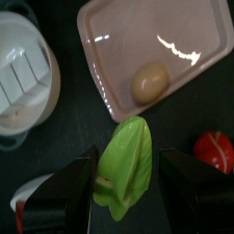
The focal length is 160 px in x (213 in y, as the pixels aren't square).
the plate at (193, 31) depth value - 0.29 m.
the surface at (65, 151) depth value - 0.29 m.
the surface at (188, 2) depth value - 0.28 m.
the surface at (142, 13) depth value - 0.29 m.
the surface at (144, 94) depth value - 0.25 m.
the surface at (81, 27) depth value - 0.28 m.
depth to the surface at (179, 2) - 0.29 m.
